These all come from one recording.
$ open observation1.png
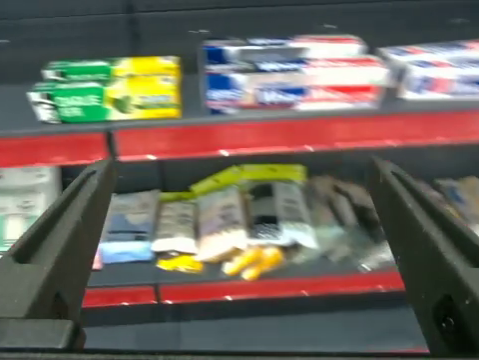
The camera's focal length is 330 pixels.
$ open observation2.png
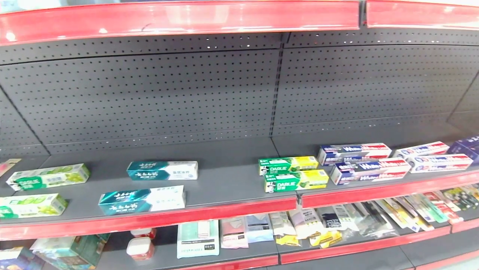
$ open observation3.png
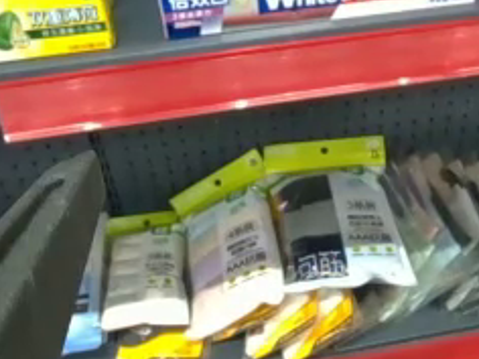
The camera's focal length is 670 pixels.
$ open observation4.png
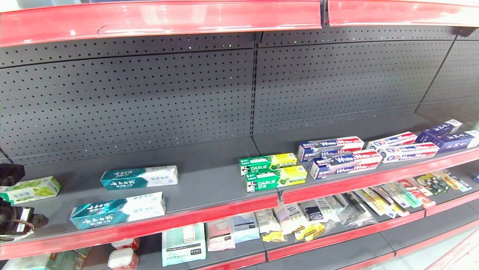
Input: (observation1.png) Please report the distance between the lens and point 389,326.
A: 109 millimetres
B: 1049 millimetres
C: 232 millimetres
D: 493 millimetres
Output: B
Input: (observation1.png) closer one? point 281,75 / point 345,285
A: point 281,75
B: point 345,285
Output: A
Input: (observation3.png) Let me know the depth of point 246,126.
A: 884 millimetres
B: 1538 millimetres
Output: A
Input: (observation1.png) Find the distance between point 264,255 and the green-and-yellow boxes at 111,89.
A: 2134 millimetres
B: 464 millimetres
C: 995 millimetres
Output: B
